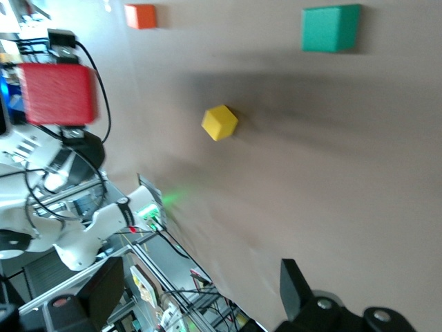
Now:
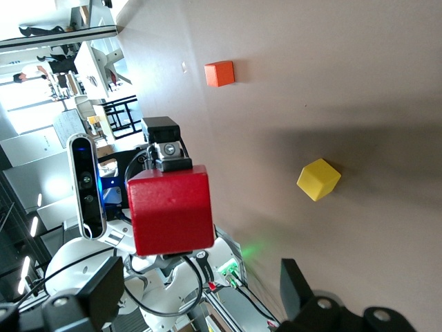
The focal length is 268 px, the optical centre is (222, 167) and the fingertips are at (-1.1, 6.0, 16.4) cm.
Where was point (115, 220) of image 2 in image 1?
[22, 126]
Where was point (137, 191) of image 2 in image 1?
[30, 73]
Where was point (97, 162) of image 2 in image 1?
[2, 67]
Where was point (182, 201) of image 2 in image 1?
[68, 84]
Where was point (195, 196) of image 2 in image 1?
[78, 81]
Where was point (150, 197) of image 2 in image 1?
[41, 79]
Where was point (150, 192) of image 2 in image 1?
[41, 75]
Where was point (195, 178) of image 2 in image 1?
[79, 69]
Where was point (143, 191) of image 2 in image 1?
[35, 74]
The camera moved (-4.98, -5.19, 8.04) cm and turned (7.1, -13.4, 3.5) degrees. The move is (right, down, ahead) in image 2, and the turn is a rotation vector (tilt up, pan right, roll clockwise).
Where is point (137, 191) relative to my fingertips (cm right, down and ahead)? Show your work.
Match in image 1: (30, 73)
Lens distortion: small
Corrected for the turn = (30, 73) rotated by (-7.1, 13.4, -3.5) degrees = (113, 126)
Parallax in y = 126 - 191 = -65 px
Pixels from centre = 126 - 167 = -41 px
Depth = (focal length · move down - pixels from centre · move ahead) / parallax = (268 · (-5.19) - (-41) · 8.04) / (-65) = (-1390.92 - (-329.64)) / (-65) = -1061.28 / (-65) = 16.3 cm
Right of the camera = (x - centre x) · depth / focal length = (137 - 222) · 16.3 / 268 = -5.2 cm
Down from the camera = (y - centre y) · depth / focal length = (191 - 167) · 16.3 / 268 = 1.5 cm
Offset = (right, down, depth) - fingertips = (-5.2, 1.5, 16.3) - (-1.1, 6.0, 16.4) = (-4.1, -4.5, -0.1) cm
Between the fingers? no
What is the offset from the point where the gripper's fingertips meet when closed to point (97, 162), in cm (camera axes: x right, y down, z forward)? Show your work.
Match in image 1: (2, 67)
Lens distortion: small
Corrected for the turn = (2, 67) rotated by (-7.1, 13.4, -3.5) degrees = (93, 124)
Parallax in y = 124 - 162 = -38 px
Pixels from centre = 124 - 167 = -43 px
Depth = (focal length · move down - pixels from centre · move ahead) / parallax = (268 · (-5.19) - (-43) · 8.04) / (-38) = (-1390.92 - (-345.72)) / (-38) = -1045.2 / (-38) = 27.5 cm
Right of the camera = (x - centre x) · depth / focal length = (97 - 222) · 27.5 / 268 = -12.8 cm
Down from the camera = (y - centre y) · depth / focal length = (162 - 167) · 27.5 / 268 = -0.5 cm
Offset = (right, down, depth) - fingertips = (-12.8, -0.5, 27.5) - (-1.1, 6.0, 16.4) = (-11.7, -6.5, 11.1) cm
Between the fingers? no
